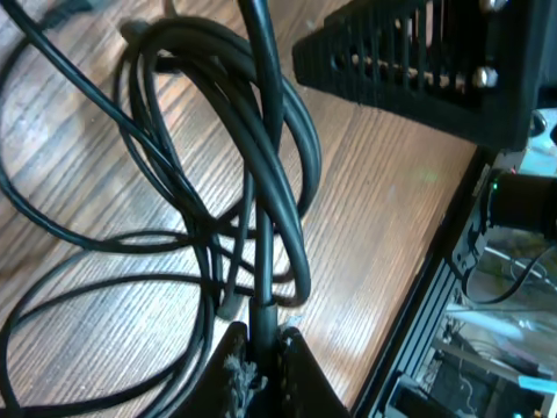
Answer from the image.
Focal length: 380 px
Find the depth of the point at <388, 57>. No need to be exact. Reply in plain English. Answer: 13 centimeters, roughly.
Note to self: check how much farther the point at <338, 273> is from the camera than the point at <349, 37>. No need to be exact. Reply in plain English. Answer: Estimated 20 centimeters.
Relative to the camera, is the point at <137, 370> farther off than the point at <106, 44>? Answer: Yes.
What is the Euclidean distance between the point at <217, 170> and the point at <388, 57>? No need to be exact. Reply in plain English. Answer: About 13 centimeters apart.
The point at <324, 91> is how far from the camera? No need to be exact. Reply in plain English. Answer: The camera is 14 centimeters from the point at <324, 91>.
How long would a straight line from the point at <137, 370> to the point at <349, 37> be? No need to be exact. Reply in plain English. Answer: approx 21 centimeters
